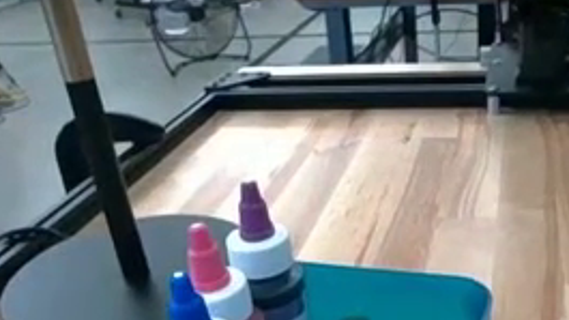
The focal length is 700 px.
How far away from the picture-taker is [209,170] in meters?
0.663

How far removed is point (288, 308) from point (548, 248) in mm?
225

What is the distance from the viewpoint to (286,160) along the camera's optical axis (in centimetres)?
66.2

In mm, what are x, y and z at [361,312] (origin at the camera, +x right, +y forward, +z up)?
(37, 329, -73)

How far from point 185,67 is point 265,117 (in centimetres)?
388.4

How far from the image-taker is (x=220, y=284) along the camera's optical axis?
10.56 inches

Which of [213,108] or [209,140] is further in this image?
[213,108]

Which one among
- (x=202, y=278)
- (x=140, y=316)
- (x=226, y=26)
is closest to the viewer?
(x=202, y=278)

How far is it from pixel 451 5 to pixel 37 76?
3.969m

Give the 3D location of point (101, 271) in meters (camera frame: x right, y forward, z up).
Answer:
(-0.109, 0.446, -0.069)

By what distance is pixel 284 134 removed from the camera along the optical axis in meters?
0.728

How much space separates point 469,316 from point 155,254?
0.225m

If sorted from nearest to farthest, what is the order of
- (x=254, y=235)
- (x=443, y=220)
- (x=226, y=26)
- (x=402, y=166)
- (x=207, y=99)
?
(x=254, y=235), (x=443, y=220), (x=402, y=166), (x=207, y=99), (x=226, y=26)

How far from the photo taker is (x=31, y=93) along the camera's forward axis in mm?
4855

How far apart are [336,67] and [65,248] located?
1.660 feet

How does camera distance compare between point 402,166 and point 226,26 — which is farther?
point 226,26

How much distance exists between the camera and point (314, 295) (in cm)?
33.7

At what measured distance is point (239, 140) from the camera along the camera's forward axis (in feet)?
2.396

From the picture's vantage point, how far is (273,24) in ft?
17.531

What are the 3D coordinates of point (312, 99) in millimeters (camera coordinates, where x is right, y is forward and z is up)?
(35, 806, 67)

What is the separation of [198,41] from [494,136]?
4.554 m

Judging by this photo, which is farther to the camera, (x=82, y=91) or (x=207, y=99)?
(x=207, y=99)

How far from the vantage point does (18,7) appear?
647.9cm
